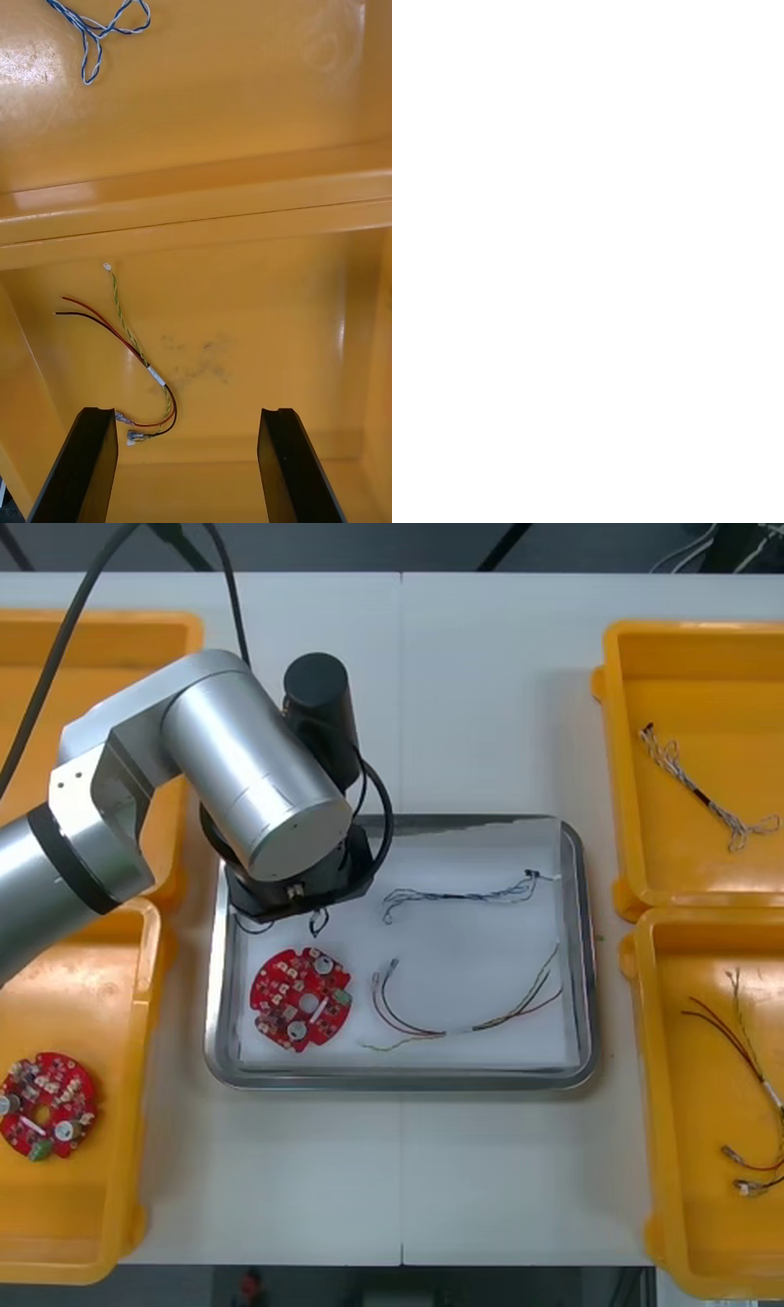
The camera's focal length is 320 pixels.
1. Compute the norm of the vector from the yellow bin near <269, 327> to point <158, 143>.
Roughly 16.8 centimetres.
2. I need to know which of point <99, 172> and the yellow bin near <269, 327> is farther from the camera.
The yellow bin near <269, 327>.
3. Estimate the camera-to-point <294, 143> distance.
Roughly 20.8 centimetres.
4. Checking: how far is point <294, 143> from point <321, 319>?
Roughly 14.1 centimetres.
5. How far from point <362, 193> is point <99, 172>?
Roughly 16.3 centimetres.
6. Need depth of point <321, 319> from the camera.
Roughly 26.2 centimetres.
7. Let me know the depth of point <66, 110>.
Roughly 20.7 centimetres.
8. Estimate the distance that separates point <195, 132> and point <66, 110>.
Roughly 8.4 centimetres.
